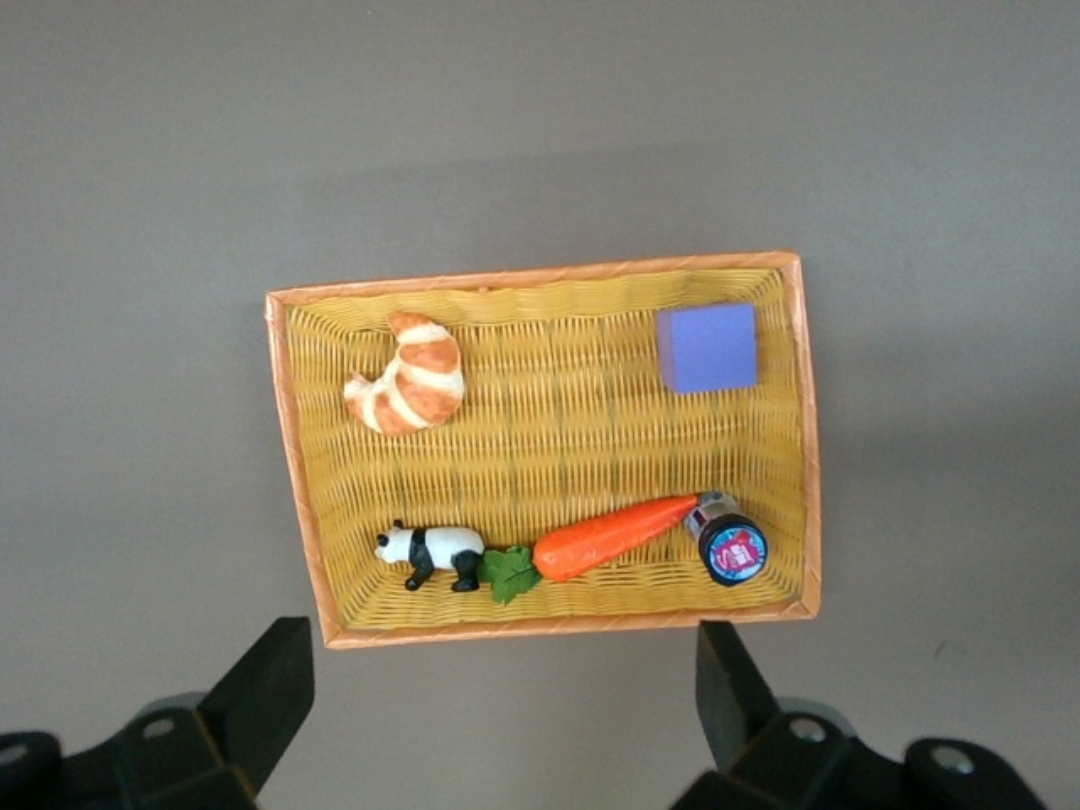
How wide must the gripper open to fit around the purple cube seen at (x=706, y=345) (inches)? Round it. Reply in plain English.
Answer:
Measured across, the purple cube seen at (x=706, y=345) comes to 3 in.
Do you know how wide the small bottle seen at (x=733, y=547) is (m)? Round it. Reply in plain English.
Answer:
In reality, the small bottle seen at (x=733, y=547) is 0.04 m wide.
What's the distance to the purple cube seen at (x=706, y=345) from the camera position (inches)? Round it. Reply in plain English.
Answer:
The estimated depth of the purple cube seen at (x=706, y=345) from the camera is 19 in.
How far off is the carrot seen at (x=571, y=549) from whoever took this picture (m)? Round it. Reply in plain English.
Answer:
The camera sees the carrot seen at (x=571, y=549) at a depth of 0.53 m.
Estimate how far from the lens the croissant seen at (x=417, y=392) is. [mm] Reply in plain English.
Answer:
The croissant seen at (x=417, y=392) is at a depth of 500 mm.
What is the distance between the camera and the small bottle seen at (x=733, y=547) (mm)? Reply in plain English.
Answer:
Seen from the camera, the small bottle seen at (x=733, y=547) lies at a depth of 476 mm.
